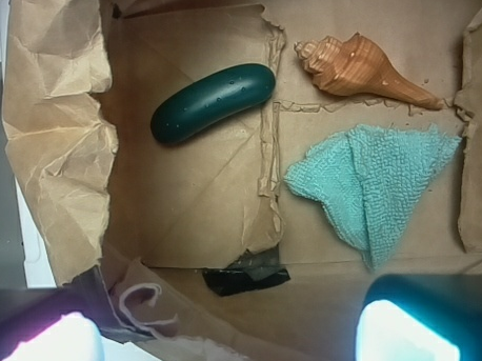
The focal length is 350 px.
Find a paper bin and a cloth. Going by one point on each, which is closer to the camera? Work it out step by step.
Paper bin: pixel (58, 129), depth ≈ 11.5 cm
Cloth: pixel (377, 180), depth ≈ 16.9 cm
Compare the depths: 11.5 < 16.9
Answer: paper bin
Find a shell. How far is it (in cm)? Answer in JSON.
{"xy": [362, 68], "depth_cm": 16.7}
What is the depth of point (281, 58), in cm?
19.6
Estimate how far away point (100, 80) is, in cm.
11.0
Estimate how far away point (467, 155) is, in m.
0.174
